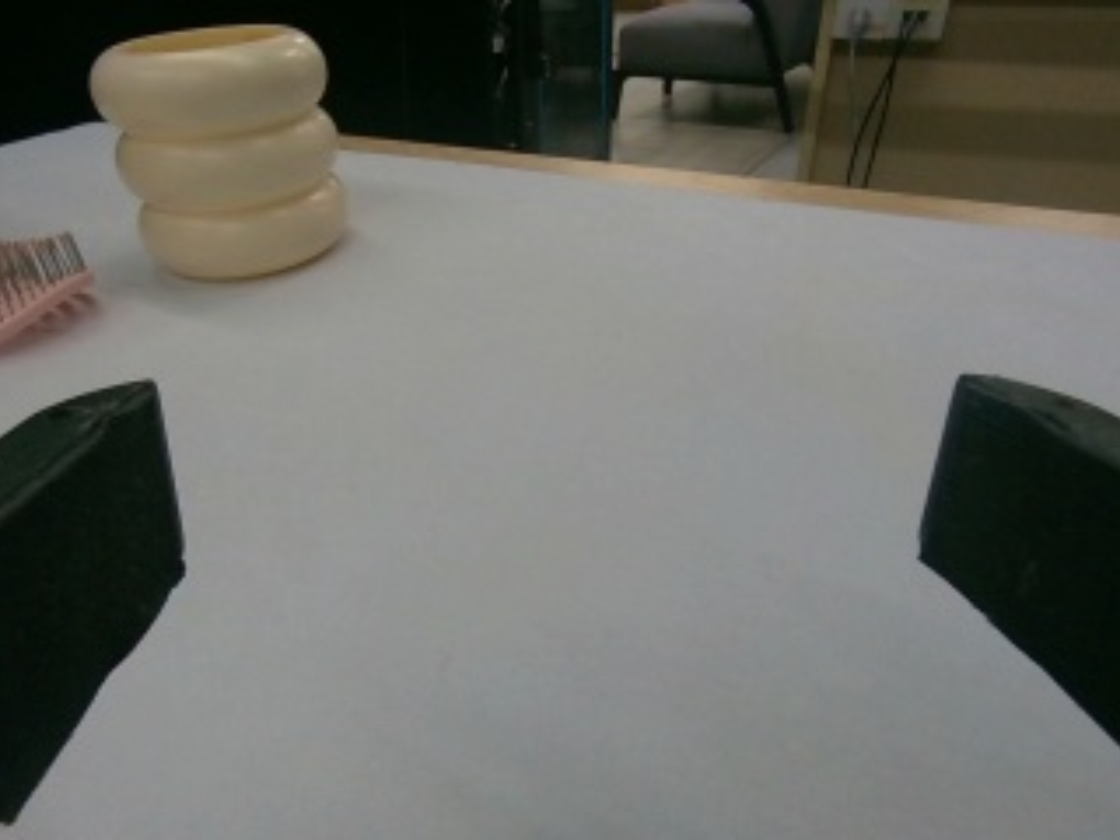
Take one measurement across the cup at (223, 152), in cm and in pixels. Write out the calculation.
Real size ≈ 9.7 cm
Edge pixels: (122, 169), (336, 135)
Apparent size = √((336 - 122)² + (169 - 135)²) = 217 px
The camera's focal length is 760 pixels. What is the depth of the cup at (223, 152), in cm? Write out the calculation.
Depth = focal length × real size / apparent size = 760 × 9.7 / 217 = 34.0 cm
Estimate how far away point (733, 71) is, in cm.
309.7
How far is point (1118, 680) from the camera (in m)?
0.069
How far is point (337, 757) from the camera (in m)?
0.151
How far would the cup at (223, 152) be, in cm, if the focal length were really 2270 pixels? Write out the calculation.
Depth = focal length × real size / apparent size = 2270 × 9.7 / 217 = 101.5 cm
